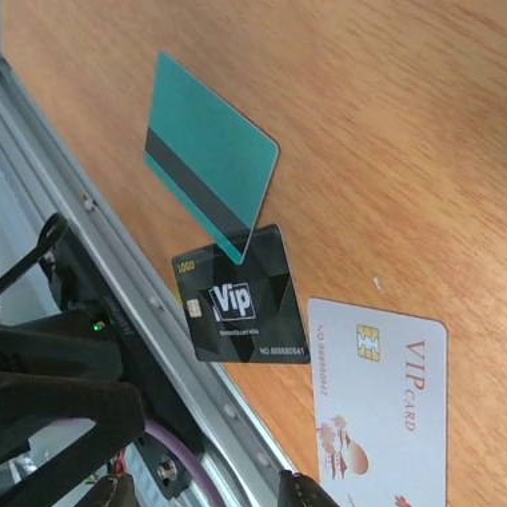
Which edge of the image, left or right, is the gripper closer to than the white card seen at (380, 360) is? Answer in JSON.
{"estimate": "left"}
If this photo were printed on thin paper and viewed through the back against a light, would the white card seen at (380, 360) appear to the right or left of the teal credit card seen at (208, 152)? Answer in JSON.
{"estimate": "left"}
